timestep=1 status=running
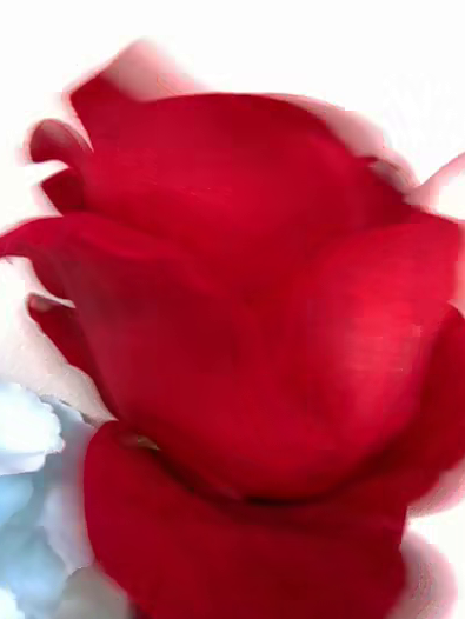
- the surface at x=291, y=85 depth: 119 millimeters.
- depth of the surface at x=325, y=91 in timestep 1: 120 millimeters.
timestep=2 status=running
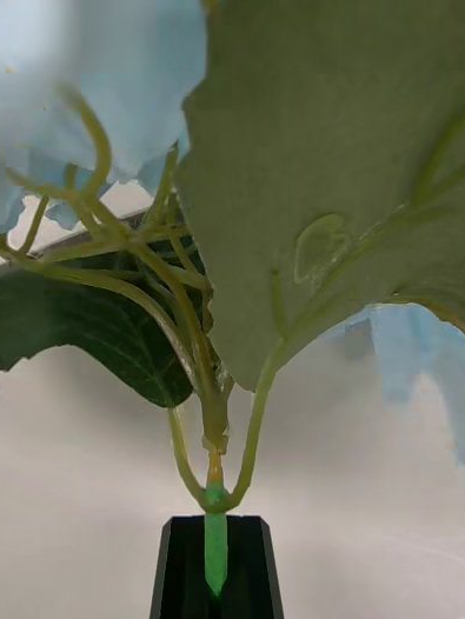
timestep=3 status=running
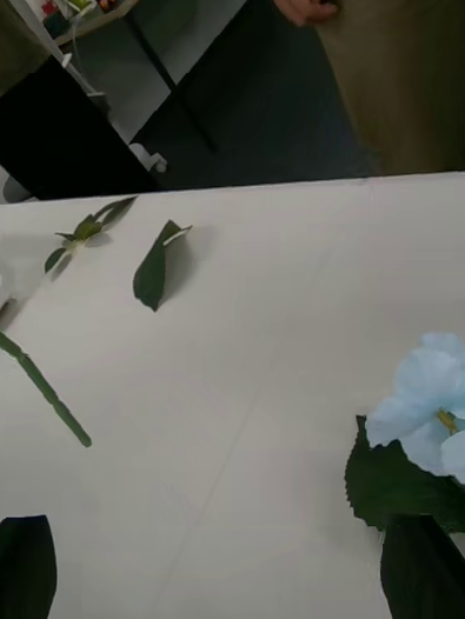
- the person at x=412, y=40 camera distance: 596 millimeters.
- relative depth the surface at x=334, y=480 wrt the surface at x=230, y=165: -1751 millimeters.
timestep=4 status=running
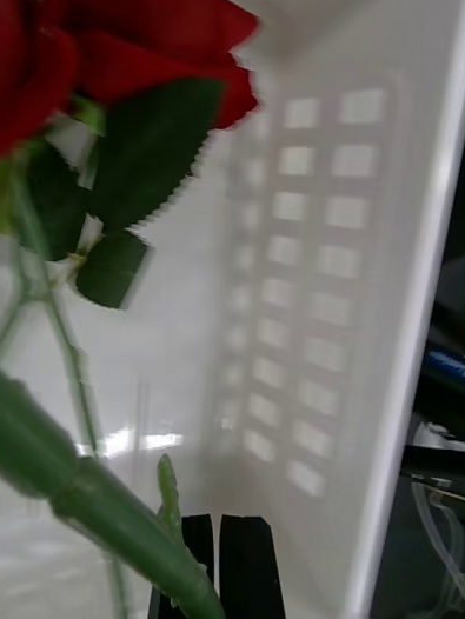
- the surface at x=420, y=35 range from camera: 201 millimeters.
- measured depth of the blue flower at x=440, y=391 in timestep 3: 187 millimeters.
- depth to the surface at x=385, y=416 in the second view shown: 143 millimeters.
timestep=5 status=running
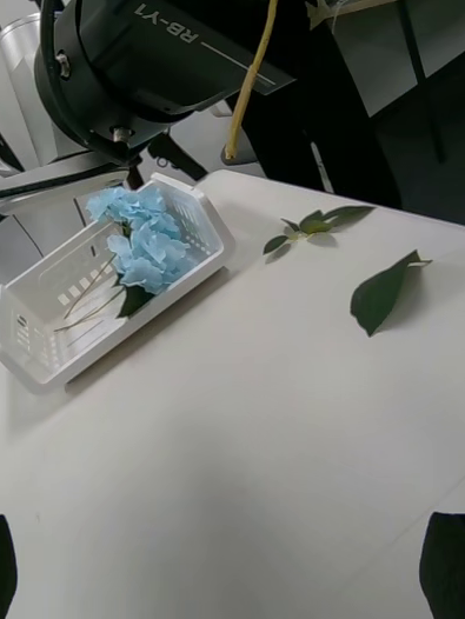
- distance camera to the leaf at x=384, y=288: 481 millimeters.
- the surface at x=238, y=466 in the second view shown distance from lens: 148 millimeters.
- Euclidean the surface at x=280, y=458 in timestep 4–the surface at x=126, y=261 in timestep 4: 168 millimeters.
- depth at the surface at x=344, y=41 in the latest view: 2379 millimeters.
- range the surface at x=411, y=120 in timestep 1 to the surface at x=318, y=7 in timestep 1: 39 millimeters.
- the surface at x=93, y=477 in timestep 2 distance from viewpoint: 153 millimeters.
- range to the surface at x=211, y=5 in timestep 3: 2810 millimeters.
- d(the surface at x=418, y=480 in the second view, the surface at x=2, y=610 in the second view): 142 millimeters.
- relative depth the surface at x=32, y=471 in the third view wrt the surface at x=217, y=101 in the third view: -2067 millimeters.
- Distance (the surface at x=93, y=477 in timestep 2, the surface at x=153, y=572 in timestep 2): 36 millimeters.
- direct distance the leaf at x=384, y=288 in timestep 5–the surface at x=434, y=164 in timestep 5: 1836 millimeters.
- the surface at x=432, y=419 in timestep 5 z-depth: 372 millimeters.
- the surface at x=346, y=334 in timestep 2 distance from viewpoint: 147 millimeters.
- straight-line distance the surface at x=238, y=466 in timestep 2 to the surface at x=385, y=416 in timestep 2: 48 millimeters.
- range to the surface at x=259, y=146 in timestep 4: 270 millimeters.
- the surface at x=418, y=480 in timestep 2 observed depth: 140 millimeters.
